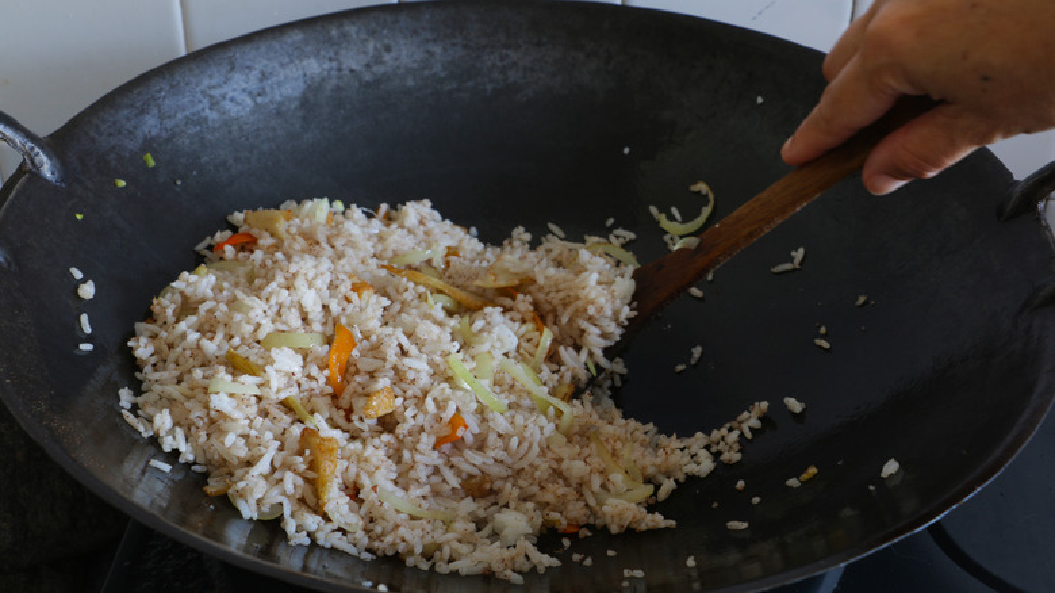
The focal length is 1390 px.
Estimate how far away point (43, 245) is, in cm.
52.1
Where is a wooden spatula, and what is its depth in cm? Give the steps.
Position in the image: (759, 217)
Edges: (624, 339), (929, 100)
Size in pixels = √((929 − 624)² + (339 − 100)²) = 387 px
Real size ≈ 15.1 cm
Distance = focal length × real size ÷ size in pixels = 1390 × 15.1 ÷ 387 = 54.2 cm
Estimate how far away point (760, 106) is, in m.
0.61
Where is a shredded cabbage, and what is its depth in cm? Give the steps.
Position in the image: (538, 393)
Edges: (502, 358), (571, 425)
Size in pixels = √((571 − 502)² + (425 − 358)²) = 96 px
Real size ≈ 3.8 cm
Distance = focal length × real size ÷ size in pixels = 1390 × 3.8 ÷ 96 = 55.0 cm
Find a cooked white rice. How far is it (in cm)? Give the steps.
Position in the image: (413, 362)
Edges: (137, 335), (737, 459)
Size in pixels = √((737 − 137)² + (459 − 335)²) = 613 px
Real size ≈ 23.4 cm
Distance = focal length × real size ÷ size in pixels = 1390 × 23.4 ÷ 613 = 53.1 cm
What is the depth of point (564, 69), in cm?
62.7
